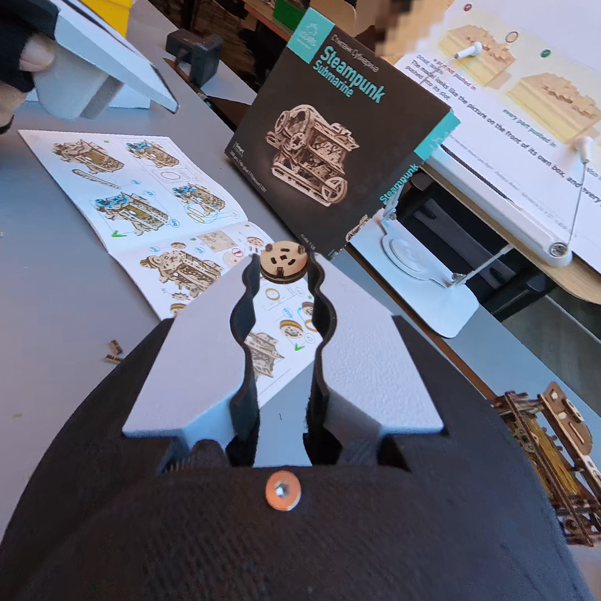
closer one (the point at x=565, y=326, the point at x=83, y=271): The point at x=83, y=271.
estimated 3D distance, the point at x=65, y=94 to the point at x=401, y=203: 129.4 cm.
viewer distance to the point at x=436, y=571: 4.5 cm.
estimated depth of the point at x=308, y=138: 29.9 cm.
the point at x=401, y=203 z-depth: 128.6 cm.
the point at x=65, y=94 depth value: 16.6 cm.
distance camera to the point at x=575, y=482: 20.6 cm.
